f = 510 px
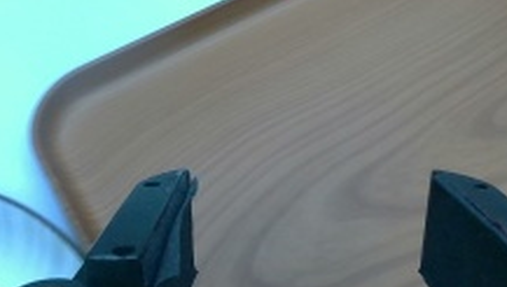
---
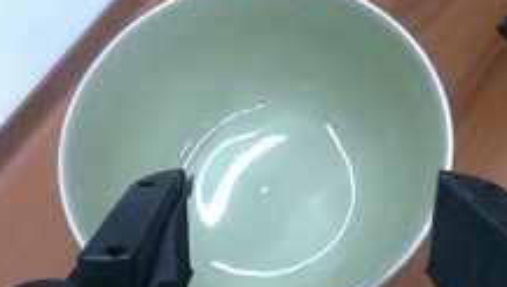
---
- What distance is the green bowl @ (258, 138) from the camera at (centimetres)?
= 21.4
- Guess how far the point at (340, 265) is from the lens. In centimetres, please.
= 18.5
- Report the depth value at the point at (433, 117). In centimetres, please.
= 15.5
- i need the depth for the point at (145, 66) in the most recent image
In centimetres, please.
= 18.9
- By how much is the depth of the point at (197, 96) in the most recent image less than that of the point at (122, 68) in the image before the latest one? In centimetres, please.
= 3.4
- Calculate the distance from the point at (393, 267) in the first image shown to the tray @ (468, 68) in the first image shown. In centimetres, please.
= 10.9
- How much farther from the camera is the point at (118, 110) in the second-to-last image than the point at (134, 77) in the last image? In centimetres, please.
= 4.5
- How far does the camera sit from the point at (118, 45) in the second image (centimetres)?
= 18.0
